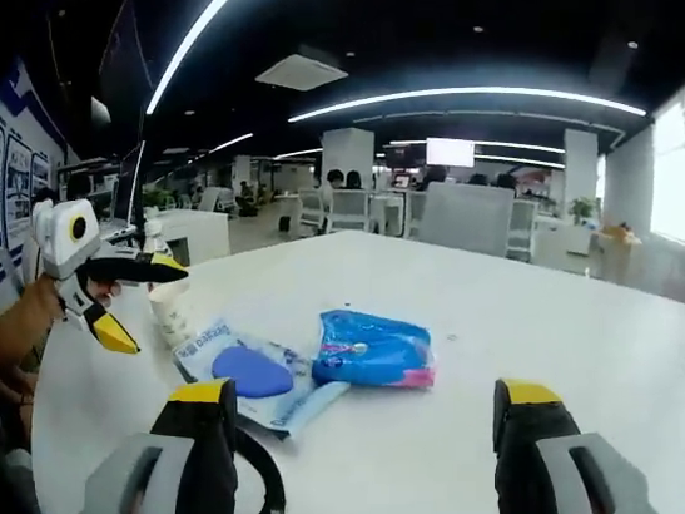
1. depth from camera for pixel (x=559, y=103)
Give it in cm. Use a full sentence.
Pixel (x=559, y=103) is at a depth of 273.1 cm.
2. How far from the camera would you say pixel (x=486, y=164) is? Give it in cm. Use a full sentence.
The camera sees pixel (x=486, y=164) at a depth of 444.0 cm.
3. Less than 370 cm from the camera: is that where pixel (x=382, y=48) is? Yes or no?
Yes
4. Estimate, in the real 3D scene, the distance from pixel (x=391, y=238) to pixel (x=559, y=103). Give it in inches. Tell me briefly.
Straight-line distance, pixel (x=391, y=238) to pixel (x=559, y=103): 178.4 in.
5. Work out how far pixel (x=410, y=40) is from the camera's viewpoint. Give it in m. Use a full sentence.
Relative to the camera, pixel (x=410, y=40) sits at a depth of 2.136 m.
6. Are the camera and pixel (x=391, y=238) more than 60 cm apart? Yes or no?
Yes
